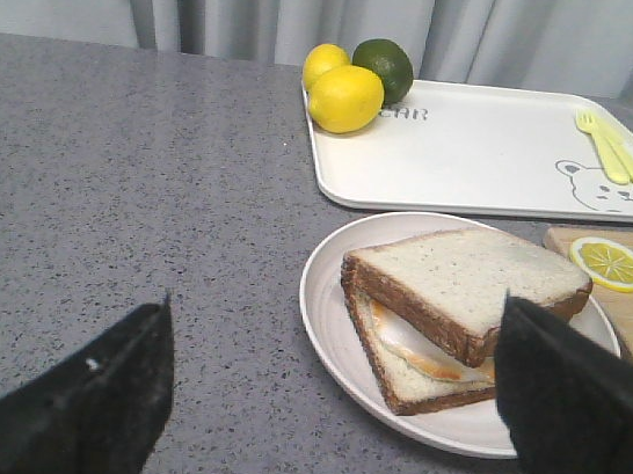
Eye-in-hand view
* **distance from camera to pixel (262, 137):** 546mm
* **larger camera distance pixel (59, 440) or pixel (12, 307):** pixel (12, 307)
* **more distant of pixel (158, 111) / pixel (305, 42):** pixel (305, 42)
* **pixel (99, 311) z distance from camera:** 353mm
